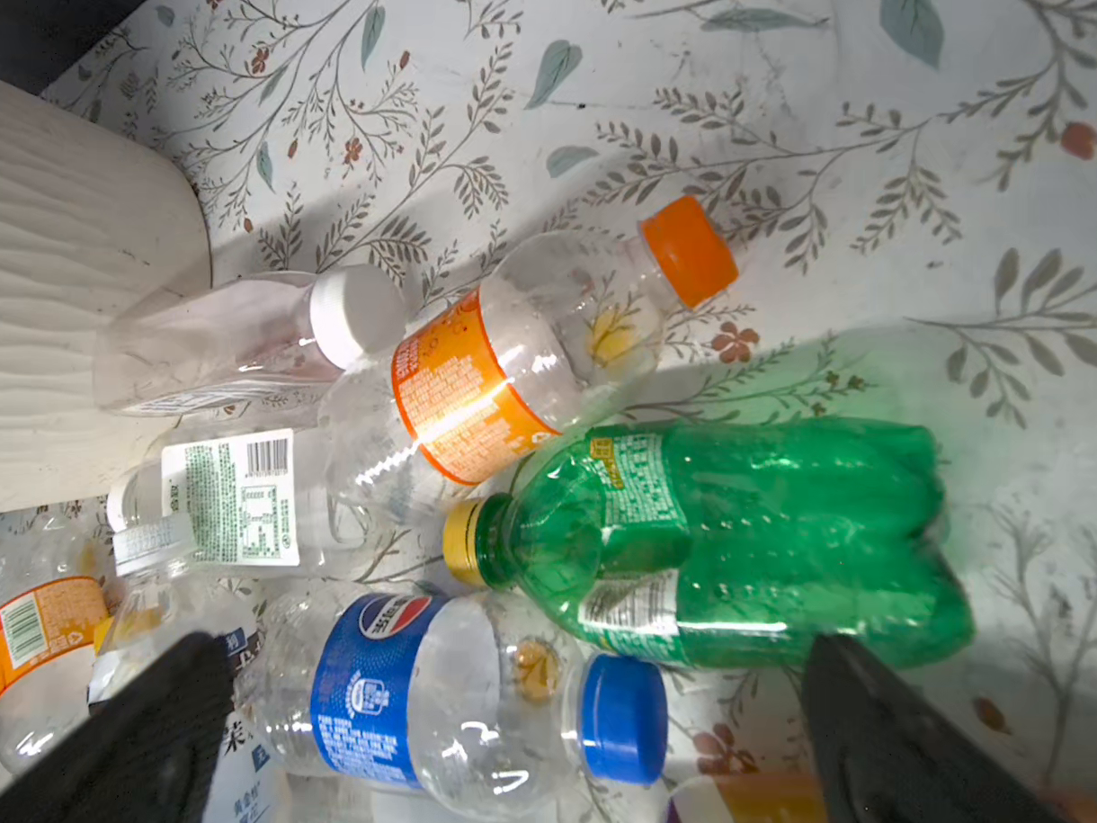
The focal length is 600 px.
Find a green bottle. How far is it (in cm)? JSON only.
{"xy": [744, 532], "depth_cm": 17.1}
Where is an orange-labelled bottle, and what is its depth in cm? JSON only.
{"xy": [490, 381], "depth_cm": 19.8}
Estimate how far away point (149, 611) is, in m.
0.25
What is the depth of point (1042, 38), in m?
0.18
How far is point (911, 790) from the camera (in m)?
0.08
